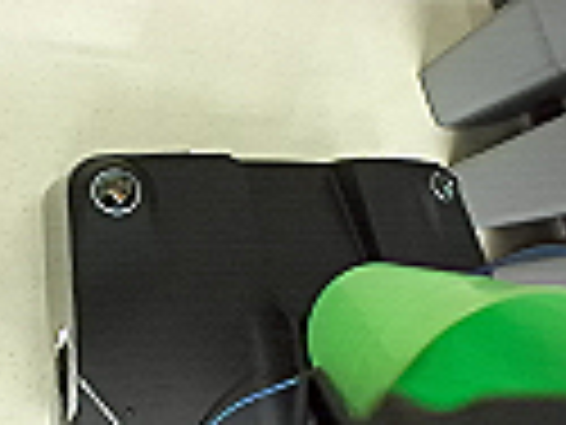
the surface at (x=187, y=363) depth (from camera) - 43 centimetres
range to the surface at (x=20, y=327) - 63 centimetres
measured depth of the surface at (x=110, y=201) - 46 centimetres
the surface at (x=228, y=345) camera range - 46 centimetres
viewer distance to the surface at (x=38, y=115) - 72 centimetres
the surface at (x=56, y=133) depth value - 72 centimetres
